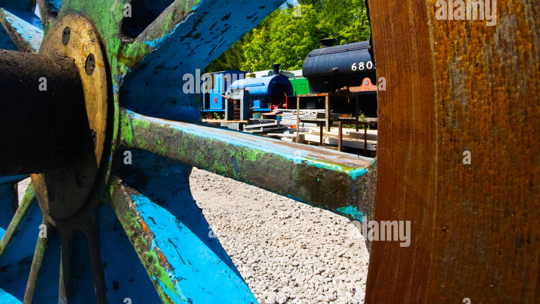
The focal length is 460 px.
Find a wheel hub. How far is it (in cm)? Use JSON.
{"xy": [98, 109], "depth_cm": 74.5}
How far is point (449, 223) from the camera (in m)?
0.393
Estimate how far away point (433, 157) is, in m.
0.398
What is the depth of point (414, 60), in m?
0.408
